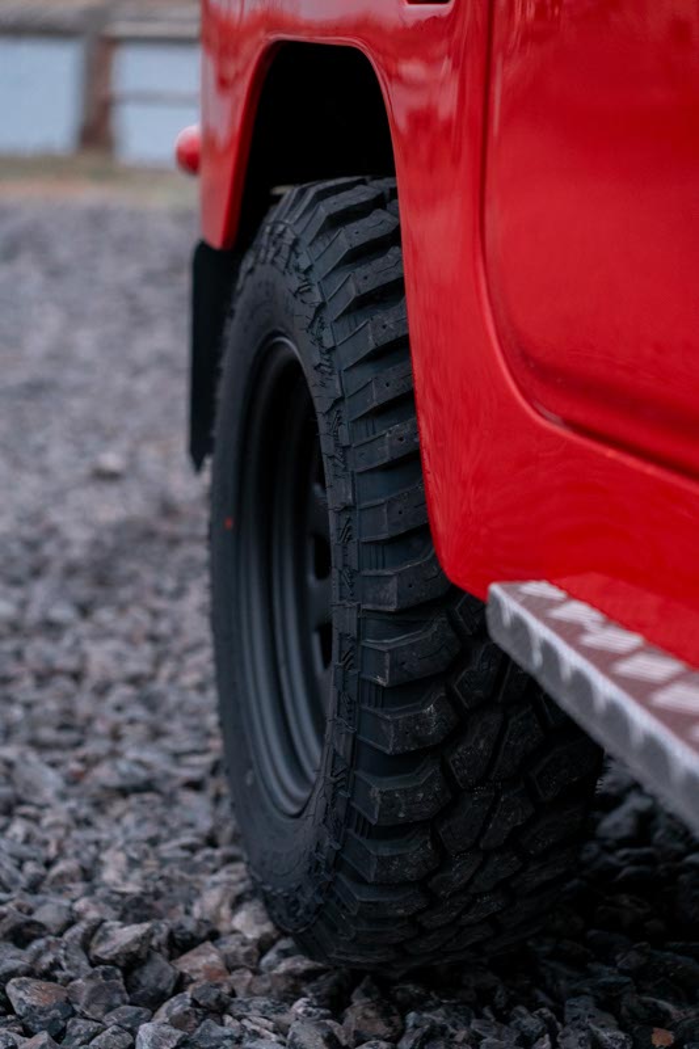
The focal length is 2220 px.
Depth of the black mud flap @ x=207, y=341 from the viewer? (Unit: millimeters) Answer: 2439 mm
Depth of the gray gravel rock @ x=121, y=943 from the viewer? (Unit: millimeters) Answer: 2012 mm
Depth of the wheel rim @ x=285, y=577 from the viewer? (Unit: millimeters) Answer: 2219 mm
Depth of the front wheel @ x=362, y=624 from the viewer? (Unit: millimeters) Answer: 1784 mm
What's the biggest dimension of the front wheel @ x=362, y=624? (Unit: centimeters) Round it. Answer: 64 cm
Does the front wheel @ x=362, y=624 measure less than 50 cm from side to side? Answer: yep
